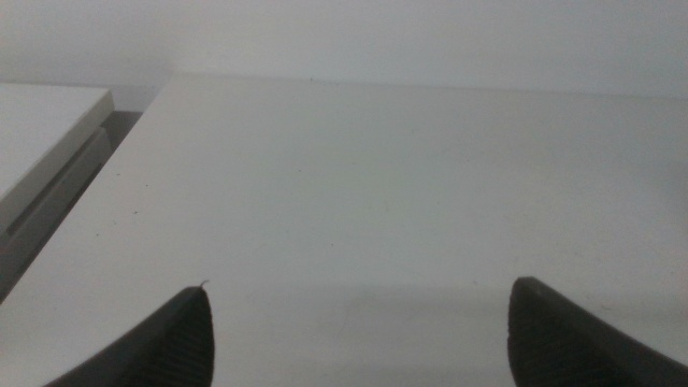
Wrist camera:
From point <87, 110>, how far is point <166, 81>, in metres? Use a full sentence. Measured point to point, point <87, 110> and point <166, 81> are 0.135 metres apart.
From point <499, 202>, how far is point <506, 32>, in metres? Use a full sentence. Measured point to point, point <499, 202> and point <506, 32> are 0.272 metres apart.
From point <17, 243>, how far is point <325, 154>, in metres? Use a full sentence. Measured point to point, point <17, 243> and point <325, 154> are 0.267 metres apart.
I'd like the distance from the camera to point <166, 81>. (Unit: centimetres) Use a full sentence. Point <166, 81> lies at roughly 62.5 centimetres from the camera.
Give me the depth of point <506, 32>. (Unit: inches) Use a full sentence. Relative to the camera, point <506, 32> sits at a depth of 23.2 inches.
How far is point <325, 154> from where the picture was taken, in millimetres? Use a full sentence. Looking through the camera, point <325, 154> is about 473 millimetres away.
